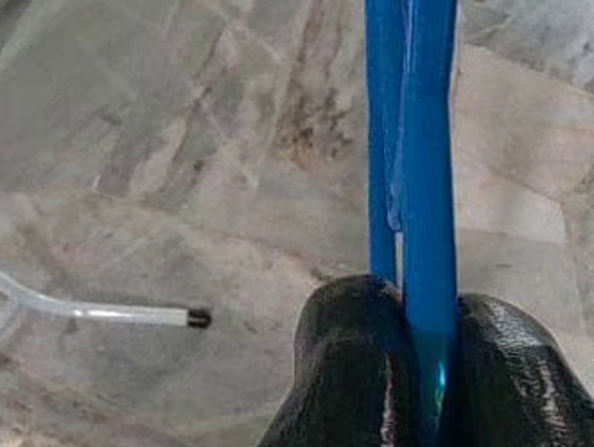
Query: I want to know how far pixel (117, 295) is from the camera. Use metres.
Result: The camera is 1.098 metres from pixel (117, 295).
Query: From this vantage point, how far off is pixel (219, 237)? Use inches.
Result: I'd say 43.7 inches.
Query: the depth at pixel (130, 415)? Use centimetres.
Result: 96.8 centimetres, roughly.
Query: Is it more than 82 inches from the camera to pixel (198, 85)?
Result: No.
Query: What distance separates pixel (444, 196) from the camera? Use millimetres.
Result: 80 millimetres.
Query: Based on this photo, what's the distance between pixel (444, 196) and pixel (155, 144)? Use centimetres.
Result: Roughly 123.5 centimetres.
